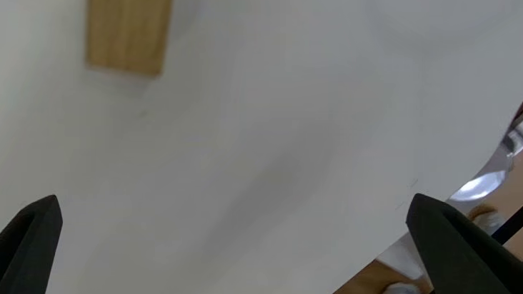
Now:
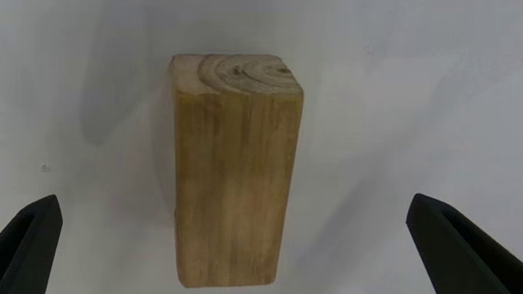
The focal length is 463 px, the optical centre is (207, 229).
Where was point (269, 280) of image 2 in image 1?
[158, 73]
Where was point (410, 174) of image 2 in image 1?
[284, 32]
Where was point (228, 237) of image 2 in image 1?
[125, 20]
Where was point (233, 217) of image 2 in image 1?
[131, 0]
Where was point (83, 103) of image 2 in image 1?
out of view
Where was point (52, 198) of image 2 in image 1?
on the gripper
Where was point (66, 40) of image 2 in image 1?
out of view
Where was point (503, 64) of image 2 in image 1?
out of view
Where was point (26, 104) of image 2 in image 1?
out of view
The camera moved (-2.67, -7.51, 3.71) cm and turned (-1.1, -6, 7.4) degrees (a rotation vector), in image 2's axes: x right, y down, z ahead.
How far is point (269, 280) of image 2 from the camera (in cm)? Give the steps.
Same point in image 1: (158, 73)
Lens distortion: small
With the camera's turn undone = (158, 73) rotated by (1.1, 6, -7.4) degrees = (186, 69)
Parallax in y = 69 - 280 = -211 px
Pixels from centre = 69 - 229 = -160 px
Depth = (focal length * move down - pixels from centre * move ahead) / parallax = (463 * (-7.51) - (-160) * 3.71) / (-211) = (-3477.13 - (-593.6)) / (-211) = -2883.53 / (-211) = 13.7 cm
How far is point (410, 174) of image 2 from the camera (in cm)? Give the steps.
Same point in image 1: (284, 32)
Lens distortion: small
With the camera's turn undone = (284, 32) rotated by (1.1, 6, -7.4) degrees = (308, 6)
Parallax in y = 6 - 174 = -168 px
Pixels from centre = 6 - 229 = -223 px
Depth = (focal length * move down - pixels from centre * move ahead) / parallax = (463 * (-7.51) - (-223) * 3.71) / (-168) = (-3477.13 - (-827.33)) / (-168) = -2649.8 / (-168) = 15.8 cm
